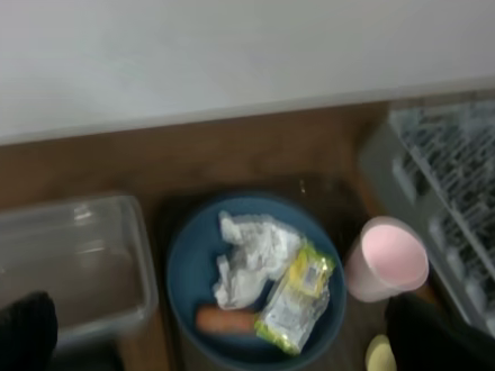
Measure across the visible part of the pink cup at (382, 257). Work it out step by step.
True size ≈ 8.7 cm
Opposite edges: (346, 268), (422, 245)
Size in pixels = √((422 − 346)² + (268 − 245)²) = 79 px
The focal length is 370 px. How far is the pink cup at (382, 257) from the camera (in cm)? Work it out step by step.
Distance from the camera = focal length × true size ÷ size in pixels = 370 × 8.7 ÷ 79 = 40.7 cm
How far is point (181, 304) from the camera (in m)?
0.403
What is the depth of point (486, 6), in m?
0.563
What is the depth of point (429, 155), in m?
0.583
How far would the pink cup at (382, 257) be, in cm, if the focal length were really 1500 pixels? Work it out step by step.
Distance from the camera = focal length × true size ÷ size in pixels = 1500 × 8.7 ÷ 79 = 165.2 cm
